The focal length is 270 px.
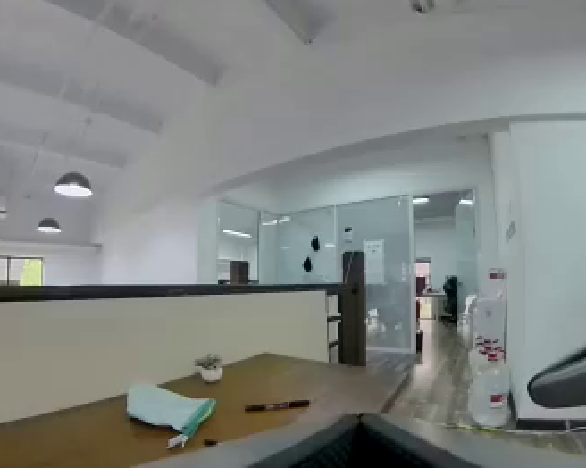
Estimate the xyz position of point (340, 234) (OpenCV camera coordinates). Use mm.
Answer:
(723, 4, 4157)

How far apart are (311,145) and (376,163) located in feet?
5.941

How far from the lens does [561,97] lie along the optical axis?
4.069 feet

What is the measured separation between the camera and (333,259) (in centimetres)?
415.0

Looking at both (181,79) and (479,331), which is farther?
(181,79)

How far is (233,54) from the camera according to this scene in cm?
325.1

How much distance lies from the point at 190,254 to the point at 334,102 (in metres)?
2.569

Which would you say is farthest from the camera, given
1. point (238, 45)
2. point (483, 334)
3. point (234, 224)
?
point (234, 224)

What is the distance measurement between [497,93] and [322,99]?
152.2cm

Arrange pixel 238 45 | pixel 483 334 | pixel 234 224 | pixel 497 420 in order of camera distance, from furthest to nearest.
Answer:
pixel 234 224 → pixel 238 45 → pixel 483 334 → pixel 497 420

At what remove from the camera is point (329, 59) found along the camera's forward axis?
101.27 inches

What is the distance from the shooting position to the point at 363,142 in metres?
2.172

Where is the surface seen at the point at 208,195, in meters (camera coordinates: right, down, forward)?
(-1.093, -0.503, 3.573)

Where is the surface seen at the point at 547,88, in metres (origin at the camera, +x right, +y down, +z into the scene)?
(1.694, -1.155, 1.312)

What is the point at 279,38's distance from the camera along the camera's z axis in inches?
113.92

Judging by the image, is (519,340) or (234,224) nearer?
(519,340)

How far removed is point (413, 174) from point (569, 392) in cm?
392.0

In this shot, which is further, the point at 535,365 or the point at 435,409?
the point at 435,409

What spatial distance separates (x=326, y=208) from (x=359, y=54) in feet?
7.911

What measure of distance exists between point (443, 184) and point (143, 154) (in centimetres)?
489.6

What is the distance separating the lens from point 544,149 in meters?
1.303

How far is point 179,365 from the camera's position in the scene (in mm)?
764

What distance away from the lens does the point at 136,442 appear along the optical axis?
1.282 feet
